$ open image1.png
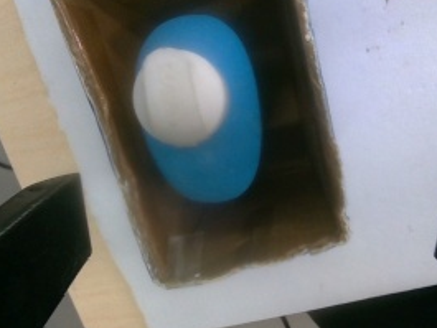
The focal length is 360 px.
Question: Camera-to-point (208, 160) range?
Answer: 149 mm

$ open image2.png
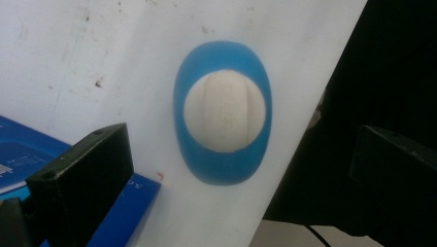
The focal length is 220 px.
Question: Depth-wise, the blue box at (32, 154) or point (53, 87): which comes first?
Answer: The blue box at (32, 154)

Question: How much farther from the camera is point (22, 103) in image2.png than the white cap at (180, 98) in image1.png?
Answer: 153 mm

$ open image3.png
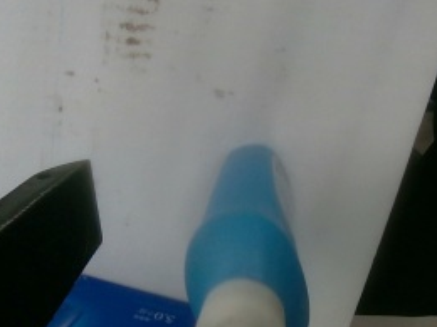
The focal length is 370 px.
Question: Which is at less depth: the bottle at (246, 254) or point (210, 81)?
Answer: The bottle at (246, 254)

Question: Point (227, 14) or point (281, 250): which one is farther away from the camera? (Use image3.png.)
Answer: Point (227, 14)

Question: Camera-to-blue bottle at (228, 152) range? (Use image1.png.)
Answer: 148 mm

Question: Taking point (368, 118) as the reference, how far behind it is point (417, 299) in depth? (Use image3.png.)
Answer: 148 mm

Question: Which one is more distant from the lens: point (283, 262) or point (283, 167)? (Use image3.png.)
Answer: Point (283, 167)

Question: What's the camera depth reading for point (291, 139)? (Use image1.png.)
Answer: 306 mm

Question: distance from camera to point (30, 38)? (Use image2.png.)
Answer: 261 mm

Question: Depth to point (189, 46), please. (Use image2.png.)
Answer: 265 mm

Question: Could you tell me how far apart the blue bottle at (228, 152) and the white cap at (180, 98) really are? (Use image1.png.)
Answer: 38 mm

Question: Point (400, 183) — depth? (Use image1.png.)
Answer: 305 mm

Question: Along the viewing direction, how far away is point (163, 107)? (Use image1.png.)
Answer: 120 mm

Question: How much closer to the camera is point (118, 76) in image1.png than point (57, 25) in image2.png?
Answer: 73 mm

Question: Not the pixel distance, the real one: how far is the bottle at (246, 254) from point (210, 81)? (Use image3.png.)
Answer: 182 mm

